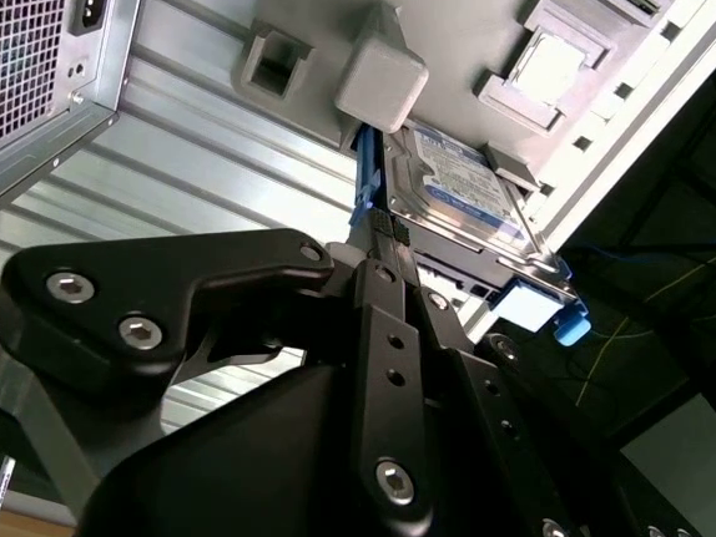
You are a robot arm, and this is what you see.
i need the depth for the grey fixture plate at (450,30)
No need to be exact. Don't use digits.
thirty centimetres
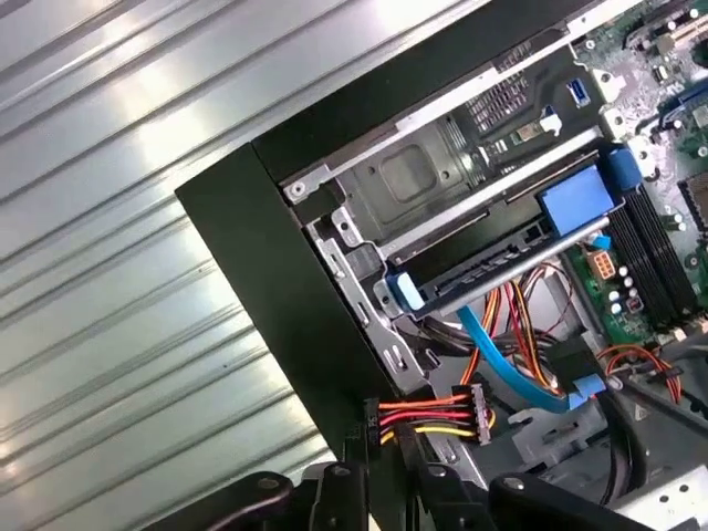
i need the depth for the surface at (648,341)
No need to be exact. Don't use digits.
thirty-four centimetres
